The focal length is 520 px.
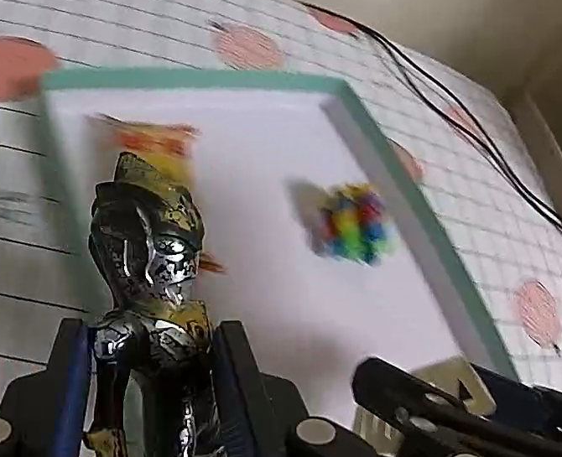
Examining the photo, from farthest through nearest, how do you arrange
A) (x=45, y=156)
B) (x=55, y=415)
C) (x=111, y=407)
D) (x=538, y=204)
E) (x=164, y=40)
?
1. (x=538, y=204)
2. (x=164, y=40)
3. (x=45, y=156)
4. (x=111, y=407)
5. (x=55, y=415)

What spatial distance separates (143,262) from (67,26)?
0.263 metres

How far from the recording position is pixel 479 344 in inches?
11.43

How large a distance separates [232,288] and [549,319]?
0.287 m

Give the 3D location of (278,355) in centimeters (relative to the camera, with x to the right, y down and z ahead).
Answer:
(0.0, 6.0, 23.9)

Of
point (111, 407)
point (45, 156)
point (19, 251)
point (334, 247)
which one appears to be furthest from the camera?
point (334, 247)

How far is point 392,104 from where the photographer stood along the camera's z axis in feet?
1.388

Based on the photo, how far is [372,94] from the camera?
1.371ft

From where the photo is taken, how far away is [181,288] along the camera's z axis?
11.7 cm

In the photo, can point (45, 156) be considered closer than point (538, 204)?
Yes

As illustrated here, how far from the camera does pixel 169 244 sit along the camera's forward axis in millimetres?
118

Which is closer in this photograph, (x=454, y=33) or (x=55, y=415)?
(x=55, y=415)

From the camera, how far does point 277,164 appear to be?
307 millimetres

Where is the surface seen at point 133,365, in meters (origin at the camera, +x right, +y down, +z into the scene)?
(-0.031, 0.031, 0.107)

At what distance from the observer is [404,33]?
513 millimetres

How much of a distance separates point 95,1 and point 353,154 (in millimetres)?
218

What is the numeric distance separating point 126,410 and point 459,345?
238mm

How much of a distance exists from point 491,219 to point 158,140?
0.288 m

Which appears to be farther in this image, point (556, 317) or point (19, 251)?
point (556, 317)

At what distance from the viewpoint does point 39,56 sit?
0.278m

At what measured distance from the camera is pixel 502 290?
0.364 metres

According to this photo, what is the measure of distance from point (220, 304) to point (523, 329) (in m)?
0.249

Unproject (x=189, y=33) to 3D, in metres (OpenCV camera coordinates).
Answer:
(-0.064, -0.144, 0.357)
